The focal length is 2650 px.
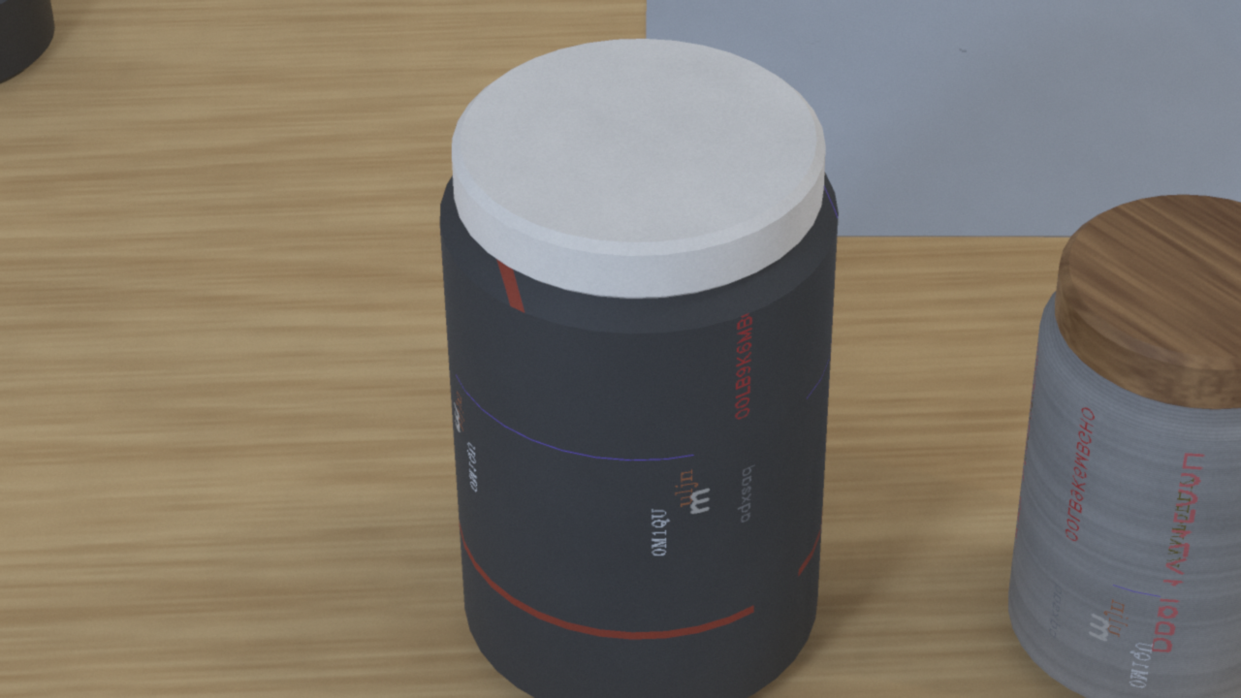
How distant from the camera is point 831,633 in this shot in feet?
2.20

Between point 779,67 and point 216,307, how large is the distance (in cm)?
21.1

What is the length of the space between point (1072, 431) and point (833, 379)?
15.1cm

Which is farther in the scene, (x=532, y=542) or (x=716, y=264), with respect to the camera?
(x=532, y=542)

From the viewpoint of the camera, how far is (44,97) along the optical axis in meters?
0.86

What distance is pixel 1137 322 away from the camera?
22.98 inches

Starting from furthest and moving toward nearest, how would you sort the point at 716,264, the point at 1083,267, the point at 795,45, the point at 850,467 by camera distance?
the point at 795,45 > the point at 850,467 > the point at 1083,267 > the point at 716,264

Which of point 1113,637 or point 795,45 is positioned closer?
point 1113,637

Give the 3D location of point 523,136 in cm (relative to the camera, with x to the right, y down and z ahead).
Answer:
(-2.1, -4.7, 58.4)

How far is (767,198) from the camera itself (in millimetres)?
565

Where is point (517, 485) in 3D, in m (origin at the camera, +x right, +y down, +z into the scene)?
(-0.023, 0.031, 0.603)

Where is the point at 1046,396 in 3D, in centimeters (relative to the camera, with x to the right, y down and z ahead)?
(9.8, 1.1, 60.9)

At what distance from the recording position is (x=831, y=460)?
0.72 m

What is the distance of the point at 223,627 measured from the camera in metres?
0.67

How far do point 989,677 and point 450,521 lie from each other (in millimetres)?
148

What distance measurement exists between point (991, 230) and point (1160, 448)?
22.0 cm

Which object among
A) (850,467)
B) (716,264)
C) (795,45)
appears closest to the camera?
(716,264)

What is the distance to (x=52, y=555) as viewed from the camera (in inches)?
27.32

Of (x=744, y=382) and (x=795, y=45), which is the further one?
(x=795, y=45)

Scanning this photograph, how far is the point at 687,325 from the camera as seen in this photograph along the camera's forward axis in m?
0.56

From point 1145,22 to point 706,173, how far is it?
360 millimetres

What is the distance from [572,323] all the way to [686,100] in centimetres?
6.4

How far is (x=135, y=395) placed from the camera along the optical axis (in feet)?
2.44
